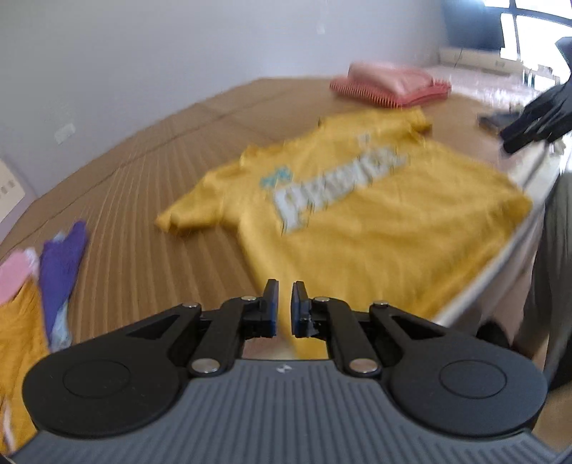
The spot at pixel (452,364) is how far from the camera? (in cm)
5.4 cm
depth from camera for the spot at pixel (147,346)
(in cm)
6.5 cm
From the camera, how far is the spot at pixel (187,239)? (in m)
0.359 m
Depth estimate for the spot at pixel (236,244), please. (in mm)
325 mm
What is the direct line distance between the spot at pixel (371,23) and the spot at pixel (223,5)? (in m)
1.363 m
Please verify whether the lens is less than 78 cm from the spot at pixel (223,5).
no
